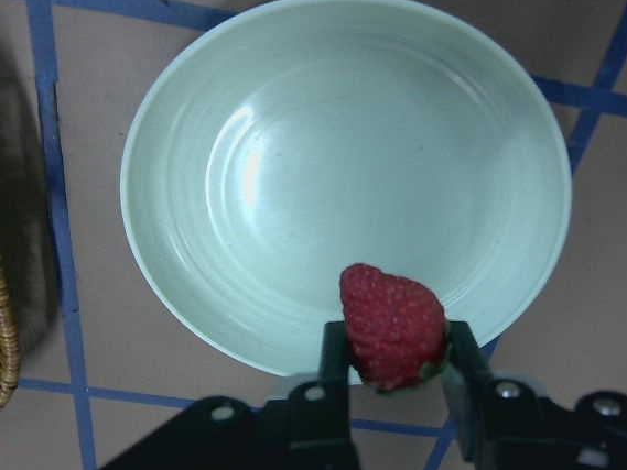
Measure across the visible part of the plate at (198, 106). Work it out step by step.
Physical size ≈ 18.7 cm
Opposite edges: (121, 212), (563, 144)
Size in pixels = sqrt((563 - 121)^2 + (212 - 144)^2) = 447 px
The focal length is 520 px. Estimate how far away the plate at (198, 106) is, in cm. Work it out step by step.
Distance from the camera = focal length * physical size / size in pixels = 520 * 18.7 / 447 = 21.8 cm
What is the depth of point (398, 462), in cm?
36.1
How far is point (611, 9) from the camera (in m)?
0.206
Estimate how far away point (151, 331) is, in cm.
29.2
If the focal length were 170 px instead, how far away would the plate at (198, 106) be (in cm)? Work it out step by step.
Distance from the camera = focal length * physical size / size in pixels = 170 * 18.7 / 447 = 7.1 cm
